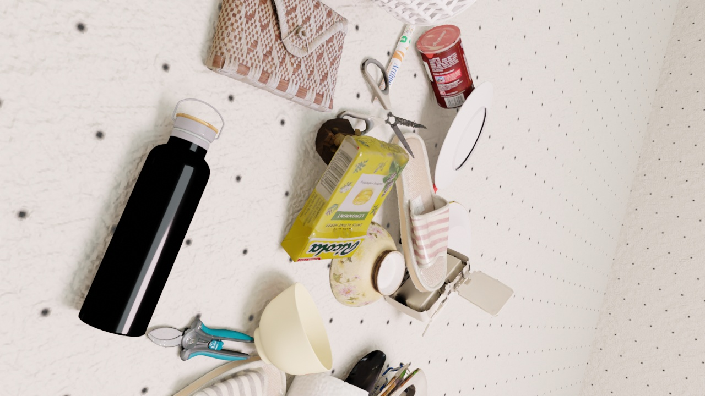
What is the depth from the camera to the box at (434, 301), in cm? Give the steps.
Edge pixels: (482, 271), (422, 335)
True span across the view ≈ 15.2 cm
Apparent span = √((482 − 422)² + (335 − 271)²) = 88 px
Focal length ≈ 510 px
Distance = focal length × true span ÷ apparent span = 510 × 15.2 ÷ 88 = 88.1 cm
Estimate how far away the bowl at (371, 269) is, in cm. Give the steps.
Edge pixels: (336, 300), (396, 244)
True span across the view ≈ 12.7 cm
Apparent span = √((396 − 336)² + (300 − 244)²) = 82 px
Distance = focal length × true span ÷ apparent span = 510 × 12.7 ÷ 82 = 79.0 cm
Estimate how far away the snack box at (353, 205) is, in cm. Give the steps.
Edge pixels: (370, 136), (296, 261)
True span across the view ≈ 19.3 cm
Apparent span = √((370 − 296)² + (261 − 136)²) = 145 px
Distance = focal length × true span ÷ apparent span = 510 × 19.3 ÷ 145 = 67.9 cm
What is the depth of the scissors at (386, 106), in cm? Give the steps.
Edge pixels: (366, 59), (414, 157)
True span across the view ≈ 16.1 cm
Apparent span = √((414 − 366)² + (157 − 59)²) = 109 px
Distance = focal length × true span ÷ apparent span = 510 × 16.1 ÷ 109 = 75.3 cm
